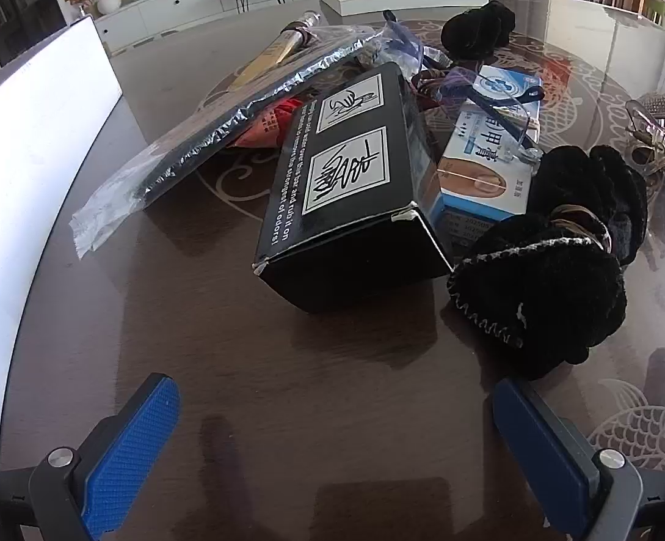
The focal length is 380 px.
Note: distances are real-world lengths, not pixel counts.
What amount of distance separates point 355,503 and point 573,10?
0.695 metres

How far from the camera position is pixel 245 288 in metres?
0.155

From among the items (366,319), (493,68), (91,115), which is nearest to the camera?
(366,319)

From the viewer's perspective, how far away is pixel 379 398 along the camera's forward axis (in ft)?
0.395

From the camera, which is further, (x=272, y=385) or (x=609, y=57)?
(x=609, y=57)

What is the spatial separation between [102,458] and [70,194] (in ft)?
0.773

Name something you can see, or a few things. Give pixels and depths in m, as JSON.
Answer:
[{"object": "blue-white carton", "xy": [490, 152], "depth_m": 0.154}]

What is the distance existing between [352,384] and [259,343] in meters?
0.038

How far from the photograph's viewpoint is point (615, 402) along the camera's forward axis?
10.3 centimetres

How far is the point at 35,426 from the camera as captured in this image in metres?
0.122

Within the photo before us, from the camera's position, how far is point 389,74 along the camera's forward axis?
0.480 ft

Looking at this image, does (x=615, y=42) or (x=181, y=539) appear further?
(x=615, y=42)

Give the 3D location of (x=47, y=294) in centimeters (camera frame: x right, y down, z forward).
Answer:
(-16.1, 1.3, 17.0)

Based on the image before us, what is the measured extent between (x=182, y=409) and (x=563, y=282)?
0.137 m

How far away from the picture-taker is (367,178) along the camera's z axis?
110 millimetres

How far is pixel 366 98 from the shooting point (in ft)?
0.466

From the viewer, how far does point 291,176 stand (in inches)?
5.44

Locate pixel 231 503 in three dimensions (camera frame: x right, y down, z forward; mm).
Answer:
(-33, 76, 103)
